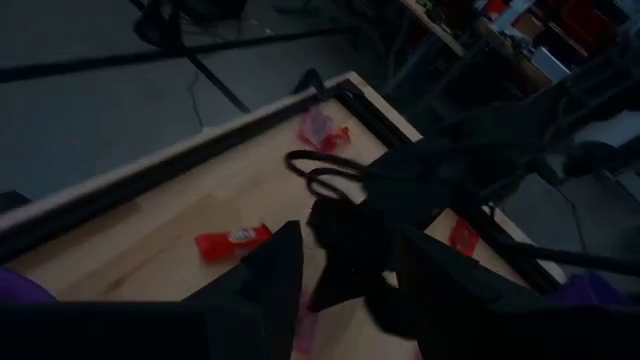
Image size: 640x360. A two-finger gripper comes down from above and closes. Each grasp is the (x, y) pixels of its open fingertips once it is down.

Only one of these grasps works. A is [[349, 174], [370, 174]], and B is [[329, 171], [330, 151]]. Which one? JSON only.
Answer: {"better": "B", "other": "misses"}

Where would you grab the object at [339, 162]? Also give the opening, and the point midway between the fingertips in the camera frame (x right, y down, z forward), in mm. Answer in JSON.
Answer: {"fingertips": [[330, 171], [353, 171]], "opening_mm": 54, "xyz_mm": [35, -21, 561]}

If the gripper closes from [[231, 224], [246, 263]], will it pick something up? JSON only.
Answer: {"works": true}

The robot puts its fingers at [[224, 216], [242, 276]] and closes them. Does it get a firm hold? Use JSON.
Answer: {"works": true}

